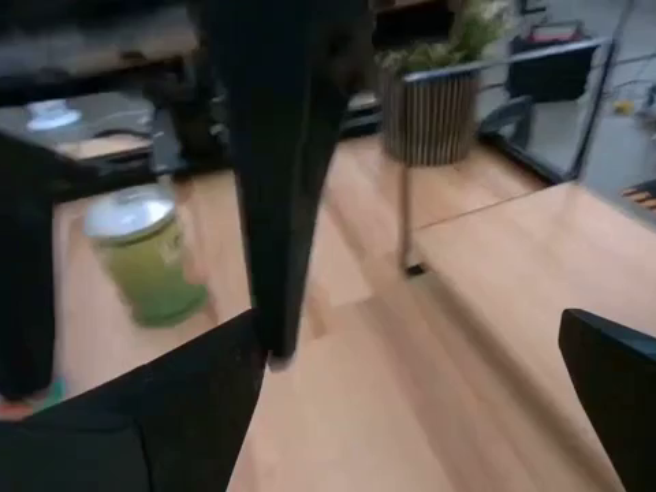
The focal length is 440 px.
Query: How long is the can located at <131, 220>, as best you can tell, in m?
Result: 0.115m.
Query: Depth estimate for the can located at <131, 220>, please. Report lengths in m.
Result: 0.320m.
